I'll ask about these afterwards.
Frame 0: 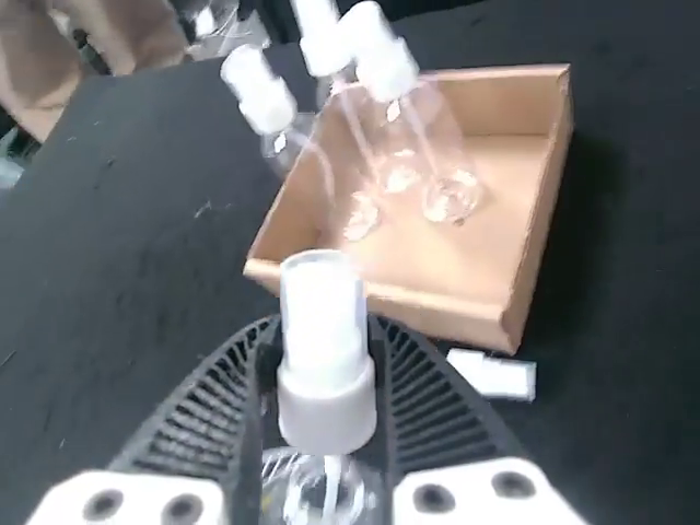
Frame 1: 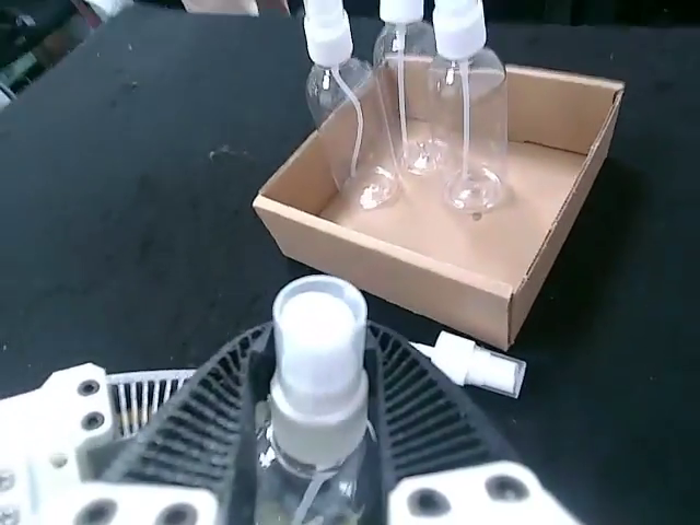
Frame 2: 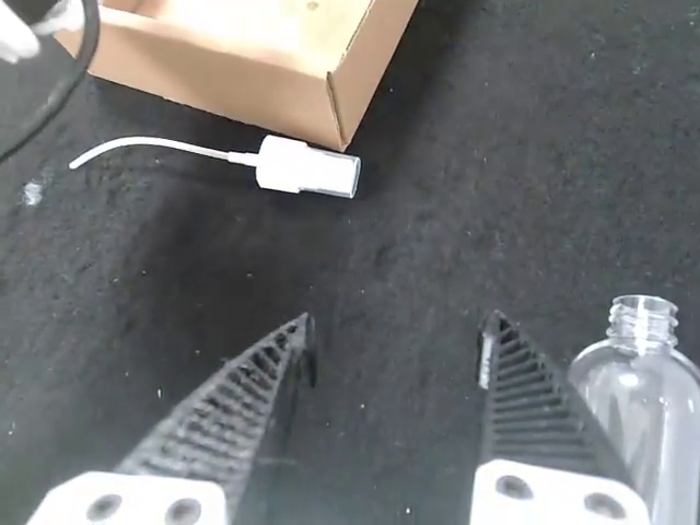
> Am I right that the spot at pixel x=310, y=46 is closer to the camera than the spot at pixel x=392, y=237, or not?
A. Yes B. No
B. No
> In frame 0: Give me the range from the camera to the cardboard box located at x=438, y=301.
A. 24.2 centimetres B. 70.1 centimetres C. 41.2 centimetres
A. 24.2 centimetres
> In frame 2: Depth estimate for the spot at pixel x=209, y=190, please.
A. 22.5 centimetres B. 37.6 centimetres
A. 22.5 centimetres
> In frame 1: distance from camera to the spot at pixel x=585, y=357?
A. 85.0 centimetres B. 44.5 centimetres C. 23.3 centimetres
C. 23.3 centimetres
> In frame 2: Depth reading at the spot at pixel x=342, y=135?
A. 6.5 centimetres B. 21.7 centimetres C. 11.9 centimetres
B. 21.7 centimetres
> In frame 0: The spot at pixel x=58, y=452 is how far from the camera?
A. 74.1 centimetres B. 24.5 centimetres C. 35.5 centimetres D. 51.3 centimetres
C. 35.5 centimetres
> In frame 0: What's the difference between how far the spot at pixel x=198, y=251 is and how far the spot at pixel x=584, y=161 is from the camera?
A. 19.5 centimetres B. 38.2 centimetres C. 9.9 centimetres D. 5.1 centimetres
C. 9.9 centimetres
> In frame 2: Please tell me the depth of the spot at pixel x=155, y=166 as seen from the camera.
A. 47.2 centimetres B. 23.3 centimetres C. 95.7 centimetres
B. 23.3 centimetres
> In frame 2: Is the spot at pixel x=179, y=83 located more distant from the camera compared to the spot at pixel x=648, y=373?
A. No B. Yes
B. Yes
